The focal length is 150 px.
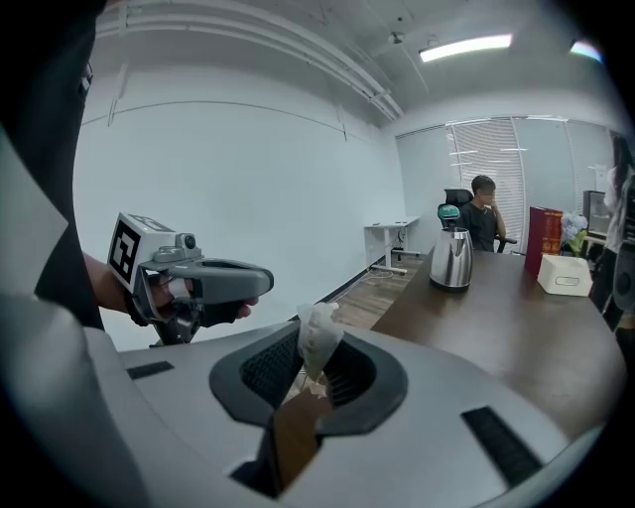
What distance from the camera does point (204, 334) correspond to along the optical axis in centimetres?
101.6

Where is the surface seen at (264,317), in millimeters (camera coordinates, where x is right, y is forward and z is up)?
(-489, 1348, -658)

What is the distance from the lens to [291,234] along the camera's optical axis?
57.04 inches

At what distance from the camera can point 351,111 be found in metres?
1.864

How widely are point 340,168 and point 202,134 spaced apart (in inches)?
60.63

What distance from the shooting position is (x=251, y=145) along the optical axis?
1.114 m

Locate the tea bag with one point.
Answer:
[320,335]

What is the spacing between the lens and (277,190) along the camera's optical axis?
4.318 feet

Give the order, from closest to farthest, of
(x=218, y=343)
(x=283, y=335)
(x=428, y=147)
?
(x=218, y=343)
(x=283, y=335)
(x=428, y=147)

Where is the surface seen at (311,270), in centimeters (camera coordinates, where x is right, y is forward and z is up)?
(-4.1, 164.1, -23.1)

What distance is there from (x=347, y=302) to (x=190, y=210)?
178.3 centimetres

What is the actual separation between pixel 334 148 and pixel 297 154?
0.609 m

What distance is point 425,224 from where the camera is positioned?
2.428 meters

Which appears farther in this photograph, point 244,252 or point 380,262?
point 380,262

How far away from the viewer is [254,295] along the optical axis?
14.0cm

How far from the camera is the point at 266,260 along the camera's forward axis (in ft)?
4.341

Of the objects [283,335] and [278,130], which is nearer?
[283,335]

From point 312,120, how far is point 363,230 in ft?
5.303
